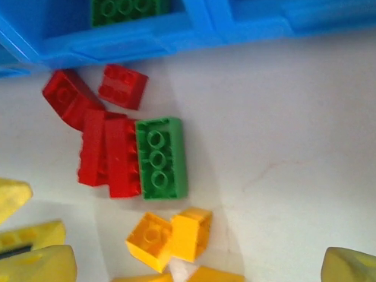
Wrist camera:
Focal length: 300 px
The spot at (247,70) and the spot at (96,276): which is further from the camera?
It would be the spot at (96,276).

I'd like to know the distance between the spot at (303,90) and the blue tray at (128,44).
Close to 12.8 cm.

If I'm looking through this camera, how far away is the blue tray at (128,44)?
I'd estimate 21.3 cm.

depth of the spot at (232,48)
23.3 cm or so.

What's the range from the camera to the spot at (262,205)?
Roughly 22.2 cm.

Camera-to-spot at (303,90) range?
Its depth is about 21.2 cm.

